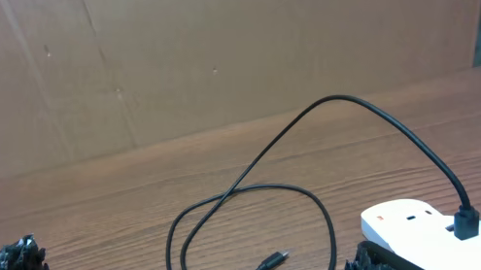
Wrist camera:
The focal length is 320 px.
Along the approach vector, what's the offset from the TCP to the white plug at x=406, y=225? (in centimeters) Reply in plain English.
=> Depth-wise, along the approach, the white plug at x=406, y=225 lies in front of the fingers by 14.9 centimeters.
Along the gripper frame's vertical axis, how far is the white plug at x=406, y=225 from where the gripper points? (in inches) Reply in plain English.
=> In the gripper's frame, the vertical correction needed to align with the white plug at x=406, y=225 is 4.4 inches down.
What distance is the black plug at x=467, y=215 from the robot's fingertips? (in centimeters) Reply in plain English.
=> The gap between the jaw tips and the black plug at x=467, y=215 is about 20.9 centimeters.
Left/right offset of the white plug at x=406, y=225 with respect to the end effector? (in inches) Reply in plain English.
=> The lateral shift required before the jaws line up with the white plug at x=406, y=225 is 7.0 inches right.
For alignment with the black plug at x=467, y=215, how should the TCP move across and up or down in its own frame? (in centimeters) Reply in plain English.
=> To line the gripper up with the black plug at x=467, y=215 in its own frame, it should move 17.5 centimeters right and 6.0 centimeters down.
